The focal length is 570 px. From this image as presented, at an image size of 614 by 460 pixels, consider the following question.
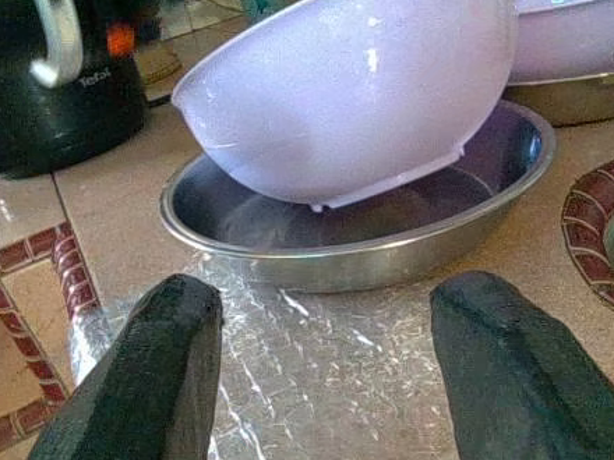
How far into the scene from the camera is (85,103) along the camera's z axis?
41.6cm

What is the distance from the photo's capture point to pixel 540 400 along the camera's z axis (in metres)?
0.064

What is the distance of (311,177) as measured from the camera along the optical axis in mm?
207

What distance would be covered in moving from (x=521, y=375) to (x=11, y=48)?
203mm

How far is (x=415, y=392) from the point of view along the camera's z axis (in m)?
0.166

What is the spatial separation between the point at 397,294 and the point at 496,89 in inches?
3.23

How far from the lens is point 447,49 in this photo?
0.620 feet

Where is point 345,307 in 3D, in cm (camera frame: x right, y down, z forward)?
(1.4, 2.9, 20.8)

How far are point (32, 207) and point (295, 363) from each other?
269 millimetres

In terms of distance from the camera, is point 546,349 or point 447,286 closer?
point 546,349

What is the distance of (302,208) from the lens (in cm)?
26.6

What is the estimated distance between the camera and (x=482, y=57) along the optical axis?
0.197m

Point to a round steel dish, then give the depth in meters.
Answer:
(367, 227), 0.242 meters

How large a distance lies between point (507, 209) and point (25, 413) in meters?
0.332

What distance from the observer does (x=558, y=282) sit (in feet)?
0.639

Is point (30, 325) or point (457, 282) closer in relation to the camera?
point (457, 282)

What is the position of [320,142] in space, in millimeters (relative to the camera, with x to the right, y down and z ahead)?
(4, -30, 199)

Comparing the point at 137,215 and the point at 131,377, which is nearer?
the point at 131,377
